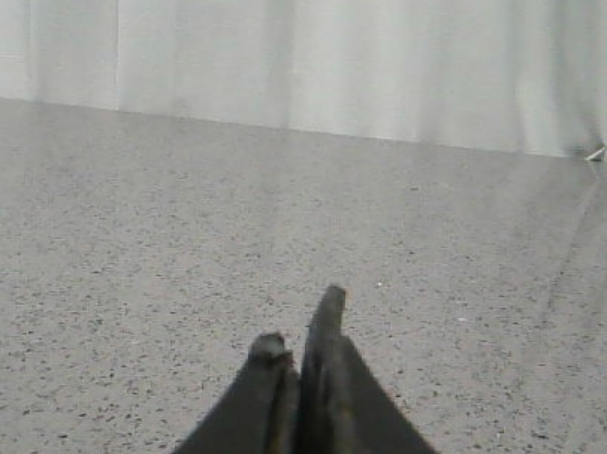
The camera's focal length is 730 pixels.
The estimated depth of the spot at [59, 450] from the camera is 10.2 inches.
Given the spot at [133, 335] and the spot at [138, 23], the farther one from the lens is the spot at [138, 23].
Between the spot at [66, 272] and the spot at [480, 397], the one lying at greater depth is the spot at [66, 272].
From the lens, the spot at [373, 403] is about 3.8 inches away.
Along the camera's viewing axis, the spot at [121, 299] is 14.7 inches out.
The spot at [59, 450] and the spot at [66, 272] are 6.1 inches apart.
